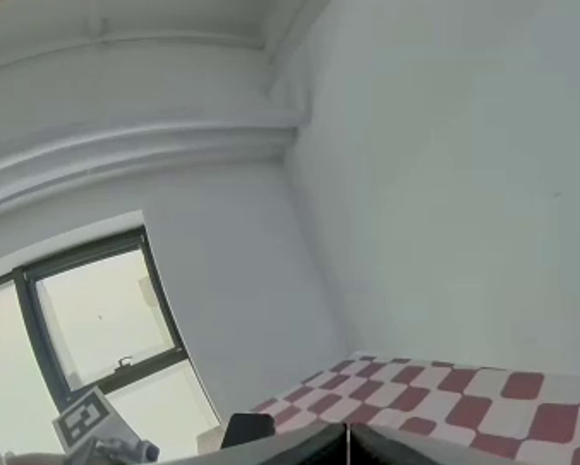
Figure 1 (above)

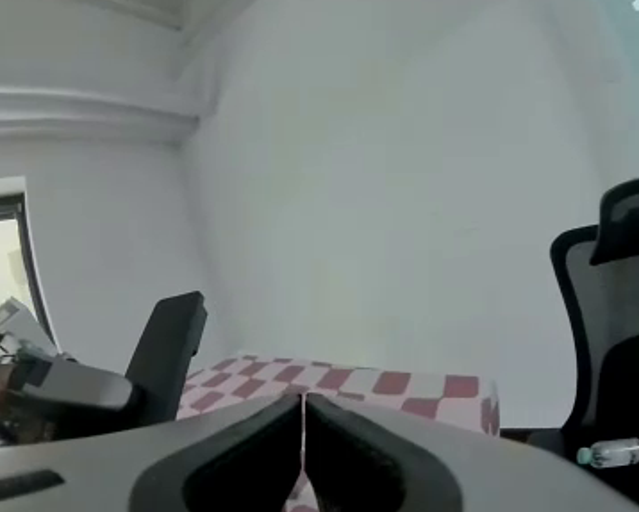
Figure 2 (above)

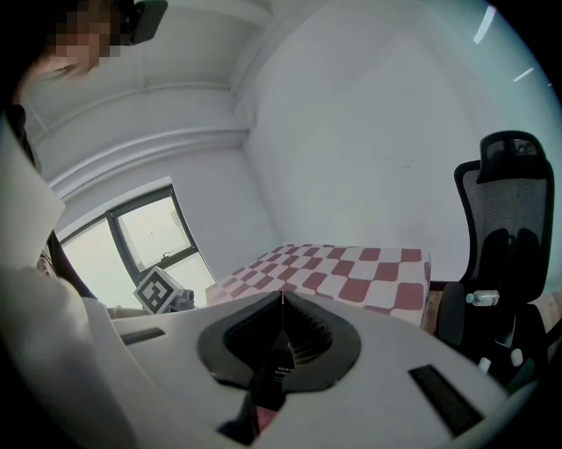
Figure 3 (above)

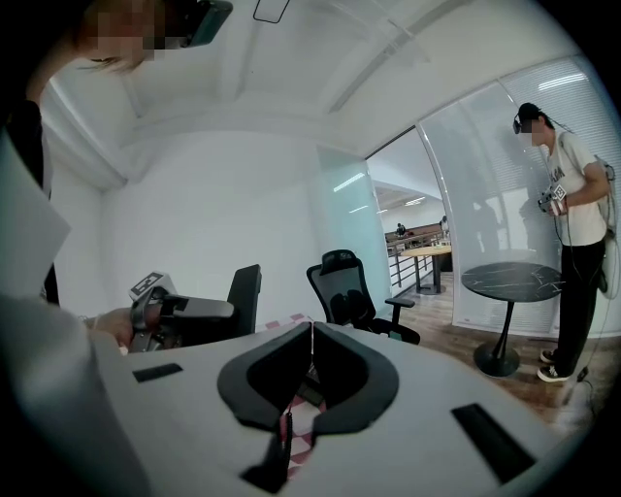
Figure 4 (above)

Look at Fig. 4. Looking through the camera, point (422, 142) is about 1.19 m away.
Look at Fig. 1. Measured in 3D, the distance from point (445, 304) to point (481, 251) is 0.32 m.
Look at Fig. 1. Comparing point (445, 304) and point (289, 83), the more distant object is point (289, 83).
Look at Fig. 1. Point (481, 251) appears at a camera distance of 0.85 m.
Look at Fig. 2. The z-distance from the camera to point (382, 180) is 1.06 m.
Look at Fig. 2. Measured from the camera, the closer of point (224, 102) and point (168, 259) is point (224, 102).
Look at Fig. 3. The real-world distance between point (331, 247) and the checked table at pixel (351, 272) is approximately 0.21 m.
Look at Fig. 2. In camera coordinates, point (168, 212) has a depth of 1.69 m.
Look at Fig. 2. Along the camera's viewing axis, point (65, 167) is 1.16 m out.
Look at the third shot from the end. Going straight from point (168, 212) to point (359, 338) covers 1.47 m.
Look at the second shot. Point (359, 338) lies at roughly 1.26 m from the camera.
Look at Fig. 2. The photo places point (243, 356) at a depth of 0.84 m.
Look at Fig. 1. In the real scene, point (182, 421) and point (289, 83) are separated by 2.52 m, point to point.
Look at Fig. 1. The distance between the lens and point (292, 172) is 1.96 m.
